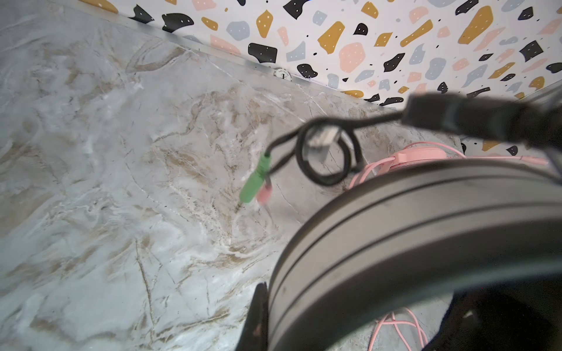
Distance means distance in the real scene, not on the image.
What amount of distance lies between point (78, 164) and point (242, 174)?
193 mm

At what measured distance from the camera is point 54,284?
19.7cm

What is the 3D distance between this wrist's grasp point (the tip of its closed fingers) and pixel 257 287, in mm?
12

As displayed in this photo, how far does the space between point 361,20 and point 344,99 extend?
0.448 feet

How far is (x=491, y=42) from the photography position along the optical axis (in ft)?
1.227

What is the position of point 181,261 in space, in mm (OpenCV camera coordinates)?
(-118, 88, 242)

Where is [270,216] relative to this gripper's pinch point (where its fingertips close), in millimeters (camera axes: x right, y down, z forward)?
(-10, -5, 207)

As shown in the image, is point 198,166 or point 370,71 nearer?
point 198,166

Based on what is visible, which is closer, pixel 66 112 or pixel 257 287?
pixel 257 287

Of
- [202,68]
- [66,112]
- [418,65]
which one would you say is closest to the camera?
[66,112]

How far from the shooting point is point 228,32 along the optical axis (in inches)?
13.63

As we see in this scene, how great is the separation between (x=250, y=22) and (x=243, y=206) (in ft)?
0.948

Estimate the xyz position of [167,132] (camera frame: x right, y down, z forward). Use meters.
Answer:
(-0.154, -0.068, 0.276)

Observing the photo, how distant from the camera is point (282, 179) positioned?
326mm

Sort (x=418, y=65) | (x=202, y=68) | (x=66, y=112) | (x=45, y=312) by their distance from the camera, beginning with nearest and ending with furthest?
(x=45, y=312)
(x=66, y=112)
(x=202, y=68)
(x=418, y=65)

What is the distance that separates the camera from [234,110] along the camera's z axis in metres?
0.326

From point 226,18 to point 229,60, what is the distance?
0.056 meters

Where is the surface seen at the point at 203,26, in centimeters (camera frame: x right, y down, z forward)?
(-12.6, -25.2, 33.6)

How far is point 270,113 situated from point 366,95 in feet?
0.931

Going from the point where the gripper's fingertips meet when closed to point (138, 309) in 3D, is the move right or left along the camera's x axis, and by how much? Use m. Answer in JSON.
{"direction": "left", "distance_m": 0.151}

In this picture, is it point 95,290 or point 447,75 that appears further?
point 447,75

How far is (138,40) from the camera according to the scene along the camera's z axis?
0.969ft

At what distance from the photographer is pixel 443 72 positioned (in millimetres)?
431

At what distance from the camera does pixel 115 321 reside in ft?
0.676

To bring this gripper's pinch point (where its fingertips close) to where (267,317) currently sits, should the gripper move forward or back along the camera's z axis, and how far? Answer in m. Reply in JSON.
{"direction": "back", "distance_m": 0.021}

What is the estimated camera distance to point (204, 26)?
1.101ft

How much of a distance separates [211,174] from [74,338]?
206 millimetres
